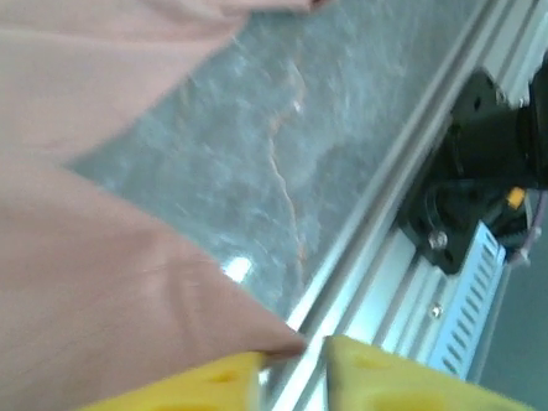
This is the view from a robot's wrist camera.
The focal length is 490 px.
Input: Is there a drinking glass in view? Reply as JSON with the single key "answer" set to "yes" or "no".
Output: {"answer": "no"}
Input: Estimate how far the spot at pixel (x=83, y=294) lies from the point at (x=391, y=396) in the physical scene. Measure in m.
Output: 0.177 m
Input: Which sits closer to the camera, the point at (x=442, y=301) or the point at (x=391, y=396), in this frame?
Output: the point at (x=391, y=396)
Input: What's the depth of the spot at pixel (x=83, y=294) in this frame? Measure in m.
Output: 0.217 m
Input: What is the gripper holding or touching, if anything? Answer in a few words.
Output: apparently the corner of the pink cloth
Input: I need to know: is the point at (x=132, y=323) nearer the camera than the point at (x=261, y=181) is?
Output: yes
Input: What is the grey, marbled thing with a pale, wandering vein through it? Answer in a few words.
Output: a tabletop or work surface
